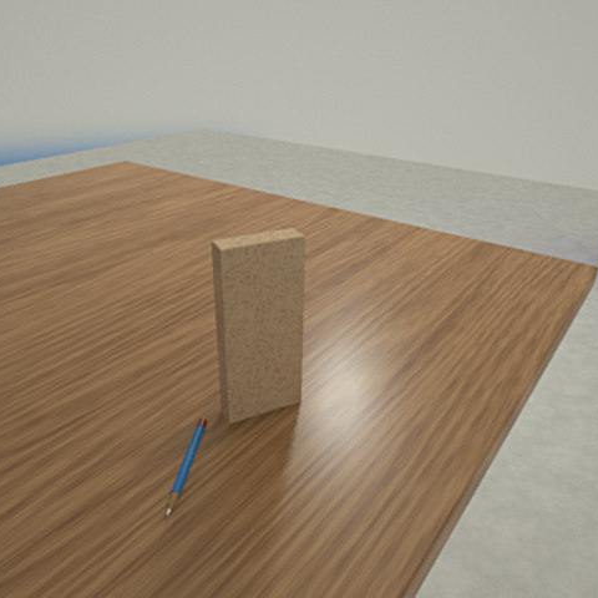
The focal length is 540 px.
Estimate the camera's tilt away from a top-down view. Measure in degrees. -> 63
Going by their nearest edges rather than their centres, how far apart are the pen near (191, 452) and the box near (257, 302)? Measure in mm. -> 17
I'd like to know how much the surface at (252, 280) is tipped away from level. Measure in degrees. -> 90
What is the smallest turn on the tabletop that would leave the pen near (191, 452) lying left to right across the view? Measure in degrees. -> 85
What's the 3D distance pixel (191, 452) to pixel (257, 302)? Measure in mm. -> 124
